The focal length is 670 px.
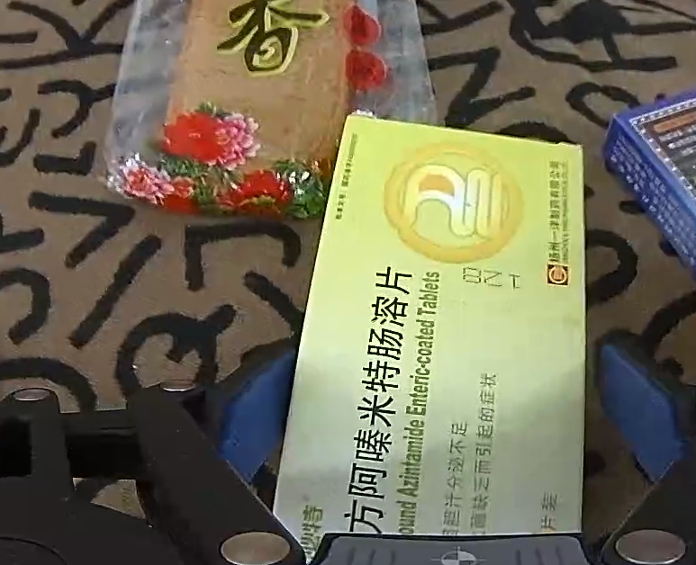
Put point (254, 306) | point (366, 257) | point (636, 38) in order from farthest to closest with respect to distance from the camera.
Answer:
point (636, 38)
point (254, 306)
point (366, 257)

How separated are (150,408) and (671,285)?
15.2 centimetres

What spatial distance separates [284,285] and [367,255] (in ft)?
0.15

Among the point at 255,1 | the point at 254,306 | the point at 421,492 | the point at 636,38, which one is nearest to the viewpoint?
the point at 421,492

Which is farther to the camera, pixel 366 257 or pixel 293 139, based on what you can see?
pixel 293 139

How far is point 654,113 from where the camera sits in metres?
0.19

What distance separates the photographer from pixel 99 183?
0.20m

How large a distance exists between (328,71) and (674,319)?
12.8cm

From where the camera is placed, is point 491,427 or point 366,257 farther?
point 366,257

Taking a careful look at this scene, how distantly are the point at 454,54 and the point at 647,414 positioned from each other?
164 mm

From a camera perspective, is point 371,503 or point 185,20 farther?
point 185,20

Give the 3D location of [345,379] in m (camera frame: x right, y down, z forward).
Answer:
(-0.001, 0.020, 0.136)

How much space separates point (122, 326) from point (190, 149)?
55 mm

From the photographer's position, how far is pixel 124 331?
17.9cm

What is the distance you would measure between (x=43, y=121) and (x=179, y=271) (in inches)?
3.23

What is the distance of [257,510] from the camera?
0.07m

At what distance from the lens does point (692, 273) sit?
0.18 metres

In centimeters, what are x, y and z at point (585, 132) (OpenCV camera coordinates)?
(8.0, -5.0, 21.3)

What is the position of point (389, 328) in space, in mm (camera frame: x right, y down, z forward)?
(8, 10, 140)

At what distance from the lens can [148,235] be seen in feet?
0.64

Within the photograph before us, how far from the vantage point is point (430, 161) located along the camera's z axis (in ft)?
0.52

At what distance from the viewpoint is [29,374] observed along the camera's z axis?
0.17m

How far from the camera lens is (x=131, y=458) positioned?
92mm
